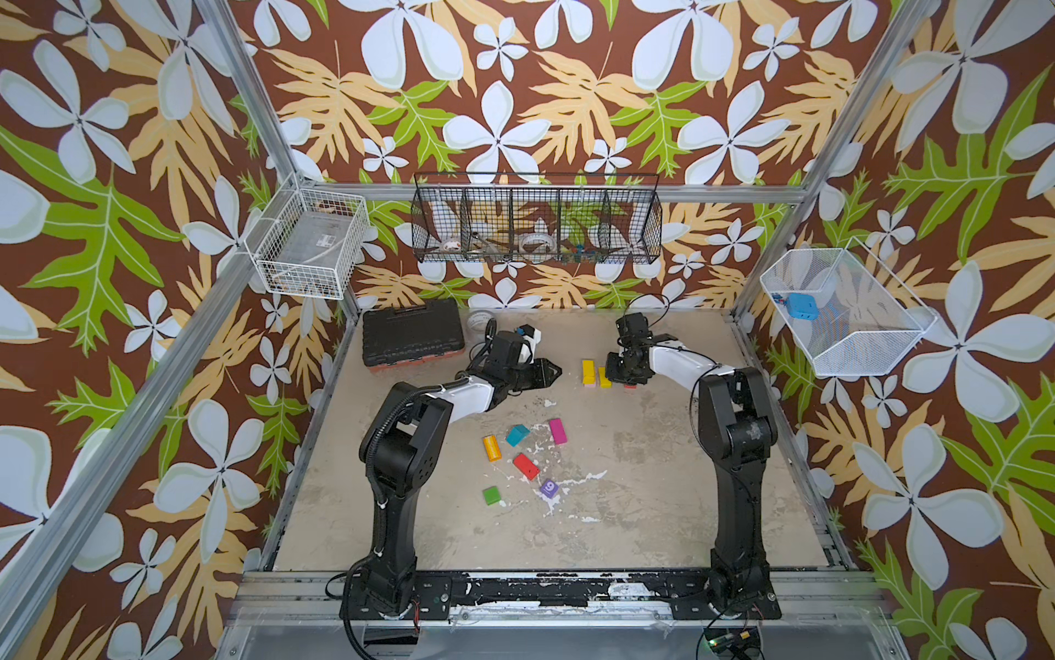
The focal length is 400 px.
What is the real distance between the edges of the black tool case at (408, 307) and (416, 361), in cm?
18.0
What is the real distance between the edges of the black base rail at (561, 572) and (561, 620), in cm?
7.8
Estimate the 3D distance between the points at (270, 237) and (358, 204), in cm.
20.1
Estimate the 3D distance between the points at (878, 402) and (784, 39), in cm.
69.3
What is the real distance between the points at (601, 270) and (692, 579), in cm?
78.0
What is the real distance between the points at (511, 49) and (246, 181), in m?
0.569
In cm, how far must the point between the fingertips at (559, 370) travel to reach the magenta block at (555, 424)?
13.2
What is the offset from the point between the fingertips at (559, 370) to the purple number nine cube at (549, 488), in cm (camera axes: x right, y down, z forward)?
-2.9, 25.1, -10.0
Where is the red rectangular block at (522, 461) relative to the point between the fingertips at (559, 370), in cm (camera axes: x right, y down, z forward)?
-8.9, 20.8, -4.5
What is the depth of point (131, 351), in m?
0.548
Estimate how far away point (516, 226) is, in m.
1.007
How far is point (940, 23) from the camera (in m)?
0.667
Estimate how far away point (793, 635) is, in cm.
72.4
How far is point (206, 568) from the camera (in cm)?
68.3
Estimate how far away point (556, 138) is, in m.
0.866
